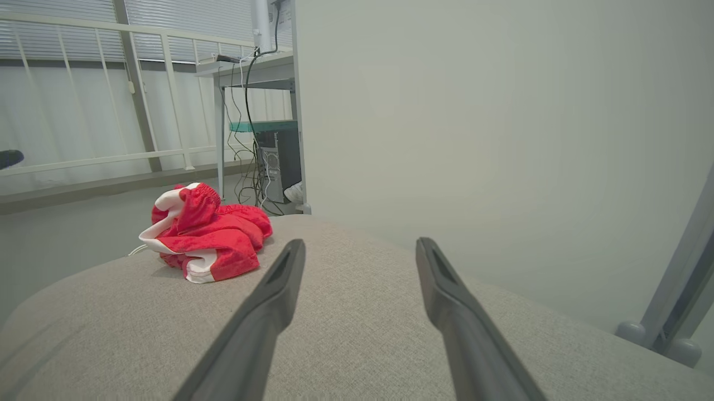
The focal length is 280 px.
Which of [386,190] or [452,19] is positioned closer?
[452,19]

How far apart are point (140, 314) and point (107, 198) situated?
2.02 m

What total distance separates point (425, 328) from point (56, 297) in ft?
1.47

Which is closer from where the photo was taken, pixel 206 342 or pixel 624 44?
pixel 206 342

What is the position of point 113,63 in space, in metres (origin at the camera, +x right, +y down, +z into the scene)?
(-1.559, -0.882, 1.704)

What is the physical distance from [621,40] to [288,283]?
0.60 m

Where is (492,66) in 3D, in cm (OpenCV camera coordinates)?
(26.9, -26.2, 53.3)

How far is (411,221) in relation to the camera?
2.437 feet

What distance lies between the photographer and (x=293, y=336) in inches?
10.03

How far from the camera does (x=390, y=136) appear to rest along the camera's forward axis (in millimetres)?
733

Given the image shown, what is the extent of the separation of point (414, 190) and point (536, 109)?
318 millimetres

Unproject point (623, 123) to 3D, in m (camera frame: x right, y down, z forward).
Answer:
(0.425, -0.122, 0.419)

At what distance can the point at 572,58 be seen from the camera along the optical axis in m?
0.45

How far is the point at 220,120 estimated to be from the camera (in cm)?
155.3

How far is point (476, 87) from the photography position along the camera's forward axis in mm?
562

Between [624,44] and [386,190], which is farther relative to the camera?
[386,190]

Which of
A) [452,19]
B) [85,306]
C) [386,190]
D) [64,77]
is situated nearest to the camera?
[85,306]

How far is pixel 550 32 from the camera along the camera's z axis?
0.46 m

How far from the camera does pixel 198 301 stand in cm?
30.5

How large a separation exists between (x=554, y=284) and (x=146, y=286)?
0.69 meters

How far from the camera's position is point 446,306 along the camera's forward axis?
77 mm

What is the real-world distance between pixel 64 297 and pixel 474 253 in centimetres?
71.2

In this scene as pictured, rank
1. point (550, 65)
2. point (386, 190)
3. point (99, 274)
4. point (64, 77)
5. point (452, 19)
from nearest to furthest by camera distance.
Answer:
point (99, 274), point (550, 65), point (452, 19), point (386, 190), point (64, 77)
